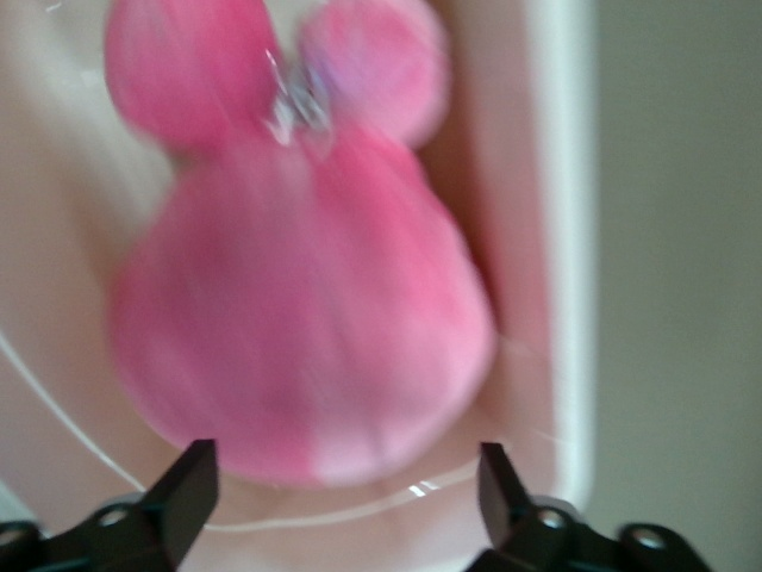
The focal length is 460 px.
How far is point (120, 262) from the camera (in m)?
0.283
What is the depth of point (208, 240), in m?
0.199
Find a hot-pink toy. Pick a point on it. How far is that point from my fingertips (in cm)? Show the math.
Where the fingertips would meet: pixel (353, 455), depth: about 16.4 cm
Hot-pink toy: pixel (300, 321), depth: about 20.0 cm
Ahead = object depth - fingertip depth = 20.0 - 16.4 = 3.6 cm
Right of the fingertips: about -2.5 cm
Down from the fingertips: about -4.5 cm
Straight-line distance = sqrt(ahead^2 + right^2 + down^2) = sqrt(3.6^2 + (-2.5)^2 + (-4.5)^2) = 6.3 cm
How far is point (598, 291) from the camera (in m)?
0.342
